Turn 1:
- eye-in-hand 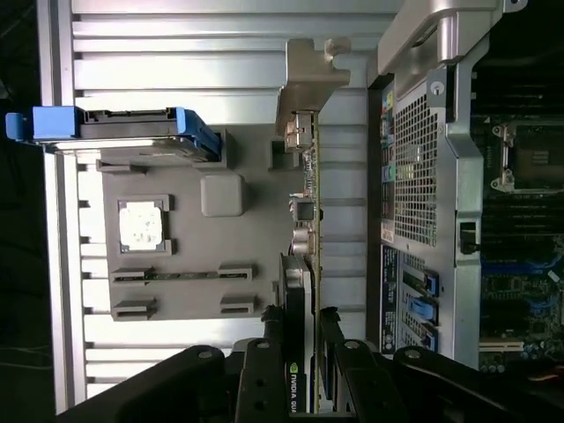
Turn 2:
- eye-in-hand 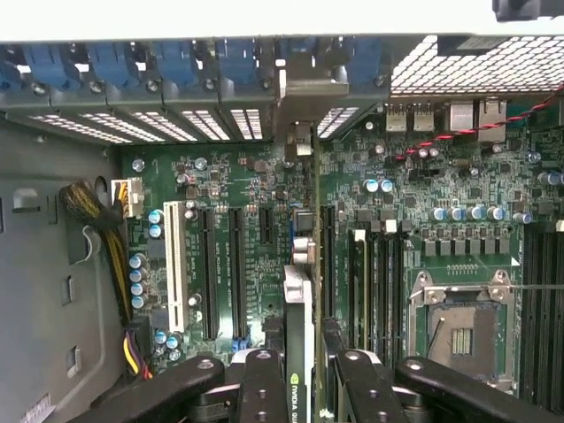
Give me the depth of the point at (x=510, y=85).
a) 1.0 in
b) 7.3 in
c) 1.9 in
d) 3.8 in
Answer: b
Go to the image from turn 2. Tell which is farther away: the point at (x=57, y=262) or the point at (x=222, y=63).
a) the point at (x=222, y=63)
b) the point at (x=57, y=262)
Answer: b
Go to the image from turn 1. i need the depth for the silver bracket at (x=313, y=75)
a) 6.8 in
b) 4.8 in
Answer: b
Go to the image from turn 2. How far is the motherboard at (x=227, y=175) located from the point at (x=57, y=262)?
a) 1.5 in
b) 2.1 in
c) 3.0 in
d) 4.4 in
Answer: d
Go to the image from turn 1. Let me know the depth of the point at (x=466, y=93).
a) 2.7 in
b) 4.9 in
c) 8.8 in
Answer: c
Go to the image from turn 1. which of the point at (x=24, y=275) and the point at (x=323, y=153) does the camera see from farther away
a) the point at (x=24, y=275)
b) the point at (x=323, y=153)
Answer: a
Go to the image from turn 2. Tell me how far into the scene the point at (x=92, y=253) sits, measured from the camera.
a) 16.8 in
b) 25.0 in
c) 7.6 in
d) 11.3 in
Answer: c
